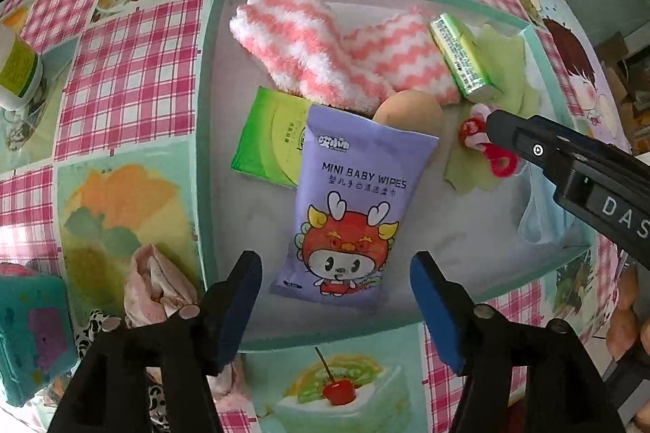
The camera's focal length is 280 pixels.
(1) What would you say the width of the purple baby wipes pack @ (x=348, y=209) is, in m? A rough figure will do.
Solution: 0.05 meters
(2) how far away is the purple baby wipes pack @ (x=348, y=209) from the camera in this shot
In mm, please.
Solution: 128 millimeters
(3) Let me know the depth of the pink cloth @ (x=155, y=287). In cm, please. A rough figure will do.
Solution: 12 centimeters
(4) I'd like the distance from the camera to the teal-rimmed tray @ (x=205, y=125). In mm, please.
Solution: 136 millimeters
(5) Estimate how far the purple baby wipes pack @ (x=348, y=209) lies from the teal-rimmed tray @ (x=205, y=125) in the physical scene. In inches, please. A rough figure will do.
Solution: 3 inches
